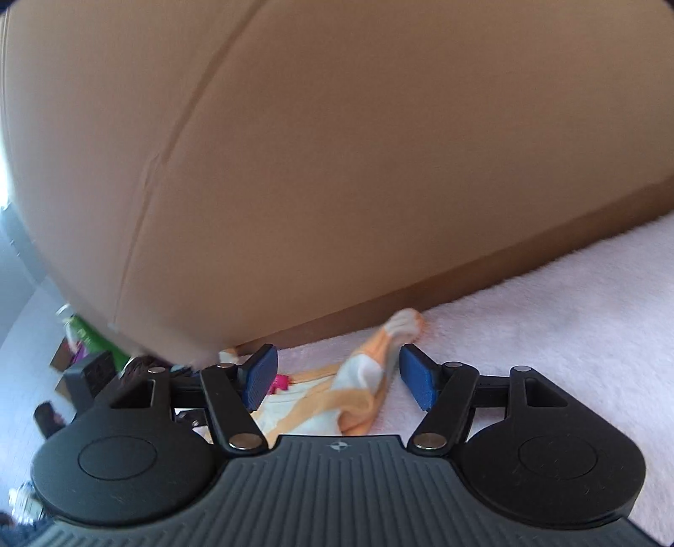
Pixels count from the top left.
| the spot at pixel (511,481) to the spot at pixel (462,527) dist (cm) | 1.3 |
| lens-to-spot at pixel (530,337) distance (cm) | 10.5 |
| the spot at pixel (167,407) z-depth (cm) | 6.1 |
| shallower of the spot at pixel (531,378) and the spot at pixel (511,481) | spot at pixel (511,481) |
